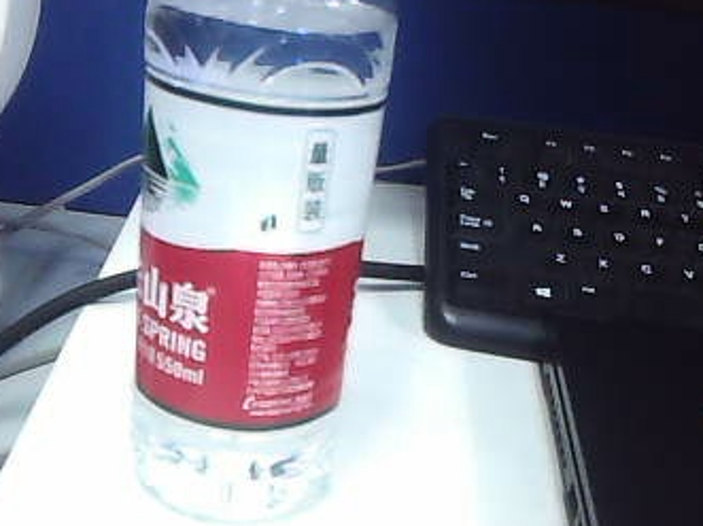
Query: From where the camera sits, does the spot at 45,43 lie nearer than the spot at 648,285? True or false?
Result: False.
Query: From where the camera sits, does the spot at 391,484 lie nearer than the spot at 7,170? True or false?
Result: True.
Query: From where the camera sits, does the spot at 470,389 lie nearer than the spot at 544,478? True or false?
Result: False.
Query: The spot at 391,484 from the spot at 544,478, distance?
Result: 5.2 cm.
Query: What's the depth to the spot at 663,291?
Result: 41.0 cm.
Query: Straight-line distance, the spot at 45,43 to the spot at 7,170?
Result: 8.6 cm.
